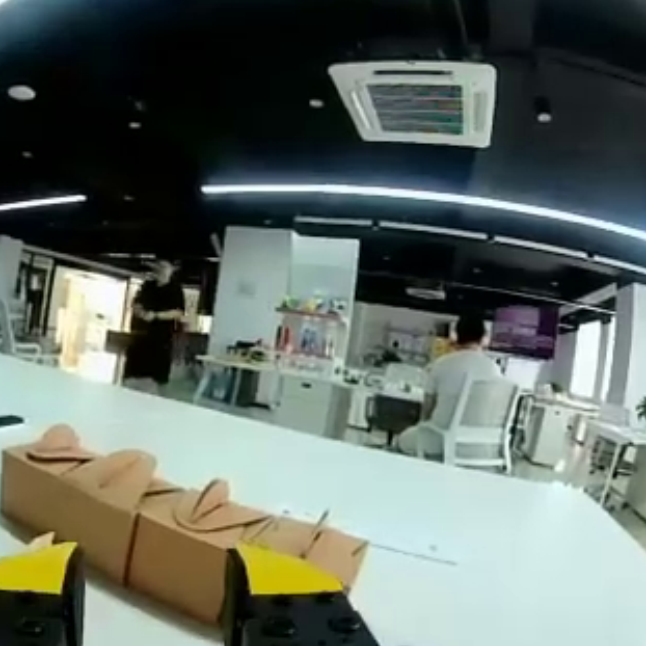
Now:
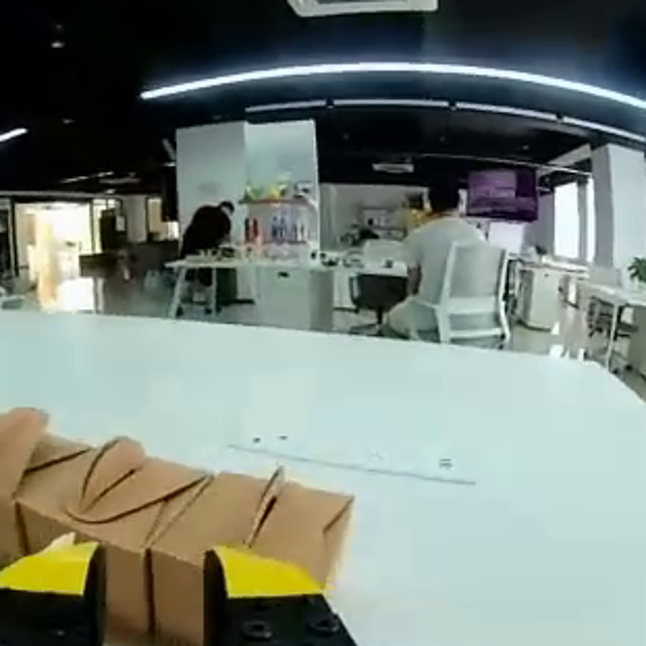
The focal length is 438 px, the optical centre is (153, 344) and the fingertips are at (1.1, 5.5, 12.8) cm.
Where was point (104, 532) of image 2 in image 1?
[208, 537]
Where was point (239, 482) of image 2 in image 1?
[296, 522]
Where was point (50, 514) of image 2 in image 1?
[165, 523]
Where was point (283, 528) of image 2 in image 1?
[325, 550]
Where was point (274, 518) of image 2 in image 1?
[320, 543]
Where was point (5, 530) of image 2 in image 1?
[117, 534]
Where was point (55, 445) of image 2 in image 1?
[161, 481]
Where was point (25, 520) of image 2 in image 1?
[140, 526]
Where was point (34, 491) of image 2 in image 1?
[150, 507]
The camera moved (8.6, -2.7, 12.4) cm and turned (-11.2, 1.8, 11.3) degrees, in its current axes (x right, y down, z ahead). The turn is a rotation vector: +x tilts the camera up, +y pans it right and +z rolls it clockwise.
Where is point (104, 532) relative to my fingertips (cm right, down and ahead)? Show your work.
Match in image 1: (208, 537)
Lens distortion: too large to triangulate
Estimated depth ≈ 23.3 cm
Right of the camera ≈ -2.8 cm
Down from the camera ≈ 10.8 cm
From the fingertips = (right, down, depth) − fingertips = (-2.8, 10.8, 23.3) − (1.1, 5.5, 12.8) = (-3.9, 5.3, 10.5) cm
Would the fingertips close on that exact spot? no
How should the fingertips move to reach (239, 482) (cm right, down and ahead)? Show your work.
Match in image 1: (296, 522)
Lens distortion: too large to triangulate
Estimated depth ≈ 26.5 cm
Right of the camera ≈ 5.5 cm
Down from the camera ≈ 8.8 cm
From the fingertips = (right, down, depth) − fingertips = (5.5, 8.8, 26.5) − (1.1, 5.5, 12.8) = (4.4, 3.3, 13.7) cm
Would the fingertips close on that exact spot? no
